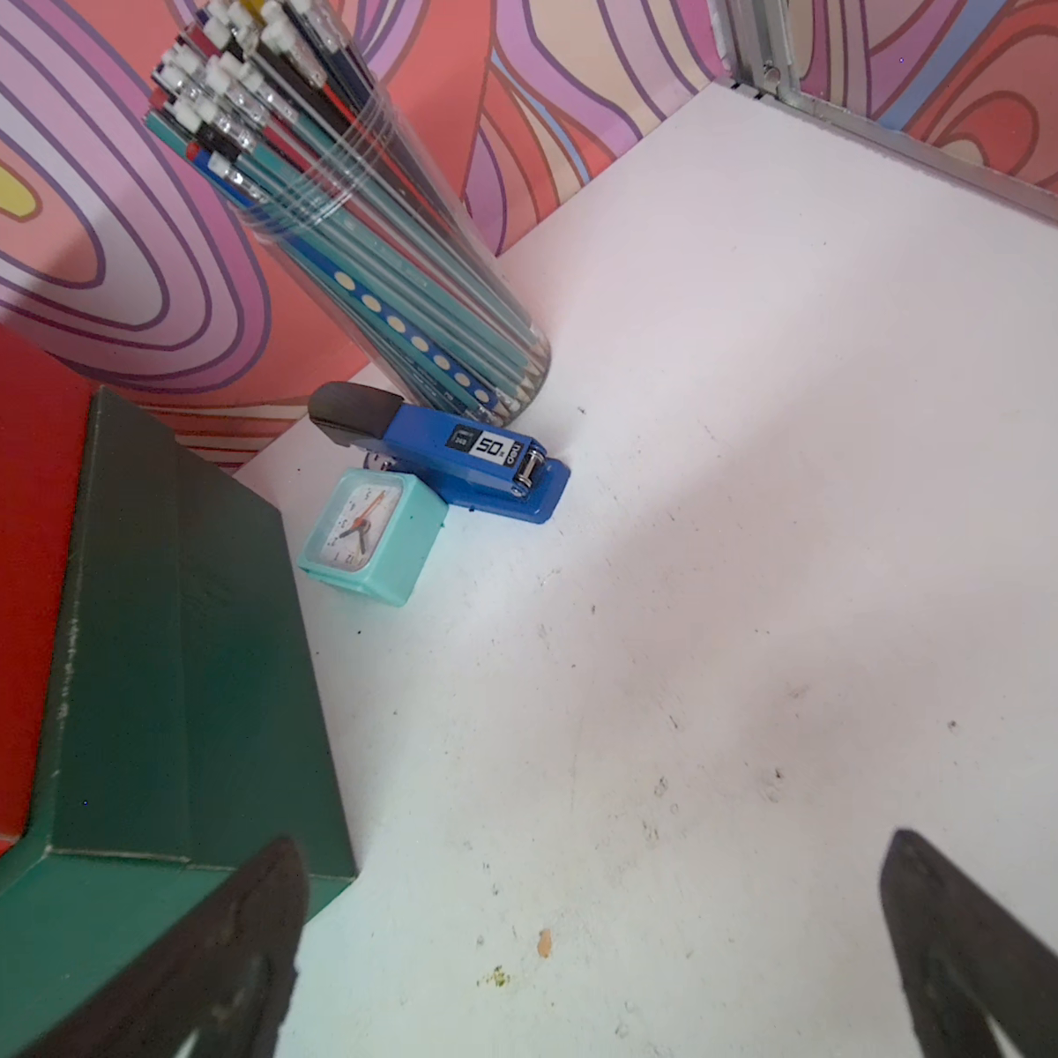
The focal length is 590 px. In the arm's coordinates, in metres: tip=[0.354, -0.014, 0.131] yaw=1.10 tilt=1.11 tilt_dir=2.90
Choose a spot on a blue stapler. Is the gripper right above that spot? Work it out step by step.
Blue stapler: pixel (488, 468)
Where the gripper would land: (759, 917)
Error right in the picture ≈ -0.095 m
Error up in the picture ≈ 0.167 m
Picture right, in the arm's axes = (cos(yaw), sin(yaw)) = (cos(1.10), sin(1.10)) = (0.454, 0.891)
Picture up, in the arm's axes = (-sin(yaw), cos(yaw)) = (-0.891, 0.454)
Move = error right × picture right + error up × picture up = -0.095 × (0.454, 0.891) + 0.167 × (-0.891, 0.454) = (-0.192, -0.009) m
New position = tip + move = (0.354, -0.014) + (-0.192, -0.009) = (0.162, -0.023) m
Length of the move = √((-0.192)² + (-0.009)²) = 0.192 m
Lined up (within 0.02 m)? 0.192 ≥ 0.02, so no
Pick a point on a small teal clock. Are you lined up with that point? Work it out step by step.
Small teal clock: pixel (371, 541)
Where the gripper would land: (759, 917)
Error right in the picture ≈ -0.168 m
Error up in the picture ≈ 0.154 m
Picture right, in the arm's axes = (cos(yaw), sin(yaw)) = (cos(1.10), sin(1.10)) = (0.454, 0.891)
Picture up, in the arm's axes = (-sin(yaw), cos(yaw)) = (-0.891, 0.454)
Move = error right × picture right + error up × picture up = -0.168 × (0.454, 0.891) + 0.154 × (-0.891, 0.454) = (-0.213, -0.080) m
New position = tip + move = (0.354, -0.014) + (-0.213, -0.080) = (0.141, -0.094) m
Length of the move = √((-0.213)² + (-0.080)²) = 0.228 m
Lined up (within 0.02 m)? 0.228 ≥ 0.02, so no
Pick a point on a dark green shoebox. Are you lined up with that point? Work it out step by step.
Dark green shoebox: pixel (182, 743)
Where the gripper would land: (759, 917)
Error right in the picture ≈ -0.184 m
Error up in the picture ≈ 0.049 m
Picture right, in the arm's axes = (cos(yaw), sin(yaw)) = (cos(1.10), sin(1.10)) = (0.454, 0.891)
Picture up, in the arm's axes = (-sin(yaw), cos(yaw)) = (-0.891, 0.454)
Move = error right × picture right + error up × picture up = -0.184 × (0.454, 0.891) + 0.049 × (-0.891, 0.454) = (-0.127, -0.142) m
New position = tip + move = (0.354, -0.014) + (-0.127, -0.142) = (0.227, -0.156) m
Length of the move = √((-0.127)² + (-0.142)²) = 0.191 m
Lined up (within 0.02 m)? 0.191 ≥ 0.02, so no
